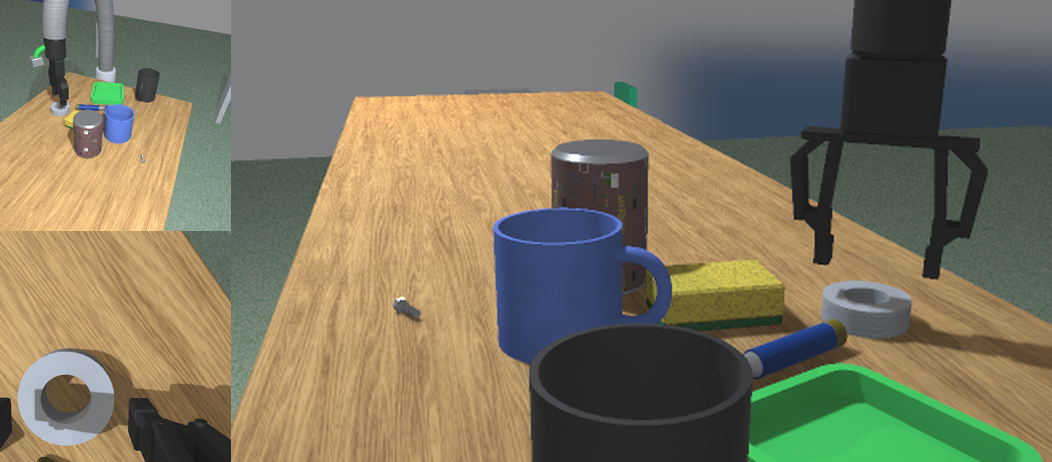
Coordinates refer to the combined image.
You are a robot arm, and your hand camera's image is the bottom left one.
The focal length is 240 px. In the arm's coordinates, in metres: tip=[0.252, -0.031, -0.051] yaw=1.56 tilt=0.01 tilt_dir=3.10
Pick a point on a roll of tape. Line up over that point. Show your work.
Roll of tape: pixel (56, 420)
Going straight down, the gripper lands at: (74, 393)
Offset right in the image ≈ -0.011 m
Offset up in the image ≈ -0.013 m
Image right, in the arm's axes = (cos(yaw), sin(yaw)) = (cos(1.56), sin(1.56)) = (0.011, 1.000)
Image up, in the arm's axes = (-sin(yaw), cos(yaw)) = (-1.000, 0.011)
Move = offset right · image right + offset up · image up = -0.011 · (0.011, 1.000) + (-0.013) · (-1.000, 0.011) = (0.013, -0.011) m
New position = tip + move = (0.252, -0.031) + (0.013, -0.011) = (0.265, -0.042) m
Length of the move = √(0.013² + (-0.011)²) = 0.017 m
Lined up before moving (within 0.02 m)? 0.017 < 0.02, so yes
